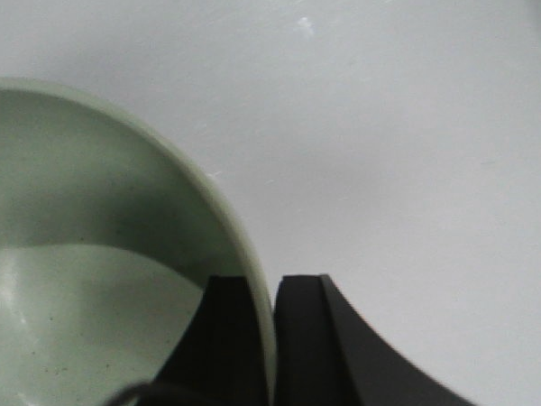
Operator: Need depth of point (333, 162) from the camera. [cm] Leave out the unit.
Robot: 22.7
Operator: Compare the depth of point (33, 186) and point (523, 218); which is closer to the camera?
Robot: point (33, 186)
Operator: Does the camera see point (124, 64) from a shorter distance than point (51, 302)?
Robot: no
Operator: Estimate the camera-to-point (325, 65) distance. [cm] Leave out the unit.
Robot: 23.0
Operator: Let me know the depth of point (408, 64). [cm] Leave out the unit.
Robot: 23.1
